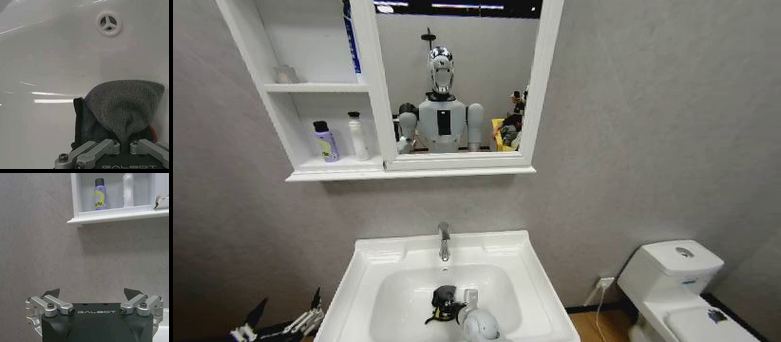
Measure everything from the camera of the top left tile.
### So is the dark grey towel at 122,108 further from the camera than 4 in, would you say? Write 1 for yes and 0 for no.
1

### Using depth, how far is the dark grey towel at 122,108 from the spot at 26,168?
approximately 6.4 in

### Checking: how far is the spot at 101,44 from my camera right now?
approximately 8.7 in

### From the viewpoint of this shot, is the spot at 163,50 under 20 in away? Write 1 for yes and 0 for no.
1

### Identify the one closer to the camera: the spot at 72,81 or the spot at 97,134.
the spot at 97,134

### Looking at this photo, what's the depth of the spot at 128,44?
approximately 8.3 in

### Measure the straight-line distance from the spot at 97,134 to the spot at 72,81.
approximately 3.9 in

